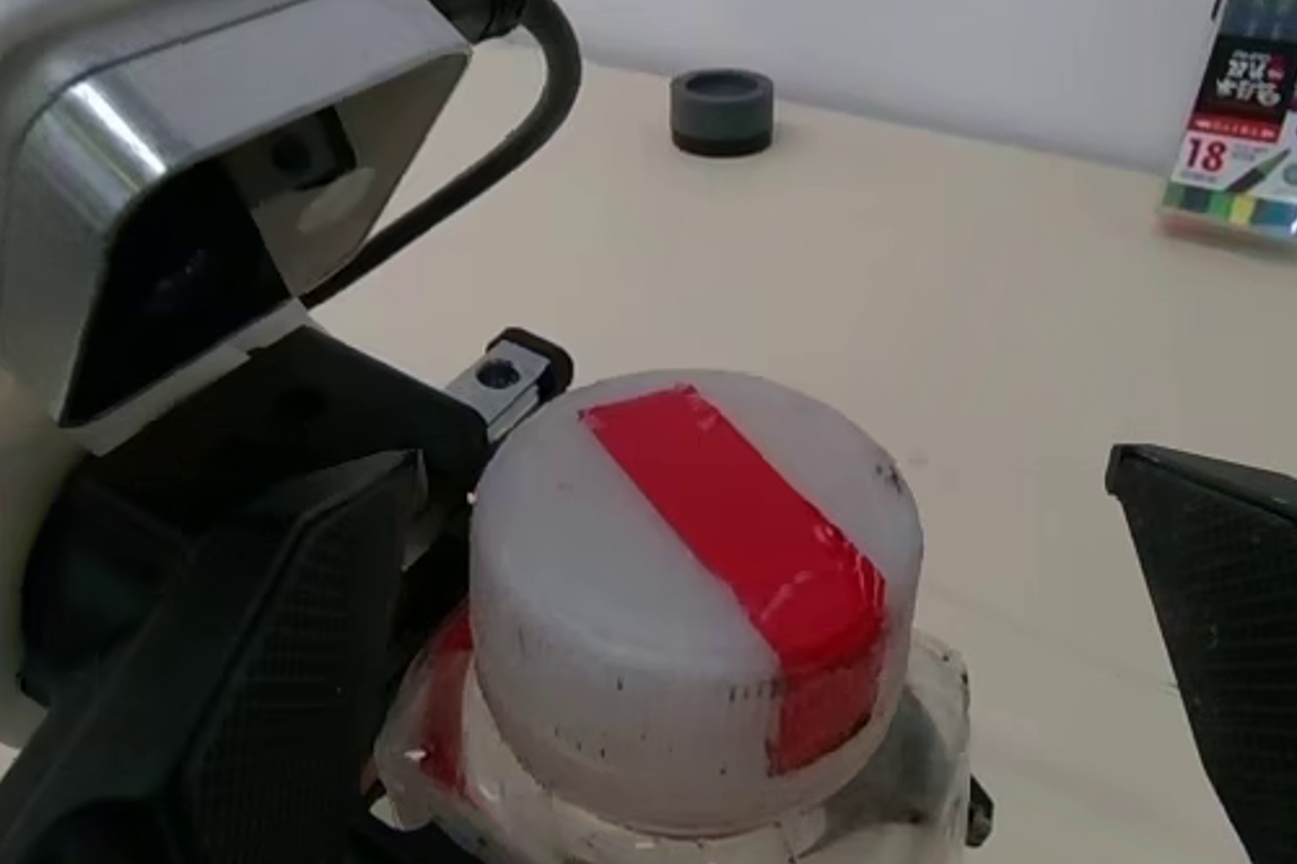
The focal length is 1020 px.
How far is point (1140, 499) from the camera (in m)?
0.095
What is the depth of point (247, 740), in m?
0.064
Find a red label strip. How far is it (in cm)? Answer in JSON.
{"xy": [810, 592], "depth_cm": 7.9}
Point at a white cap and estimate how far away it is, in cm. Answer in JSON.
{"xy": [699, 543], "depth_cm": 8.2}
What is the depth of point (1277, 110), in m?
0.478
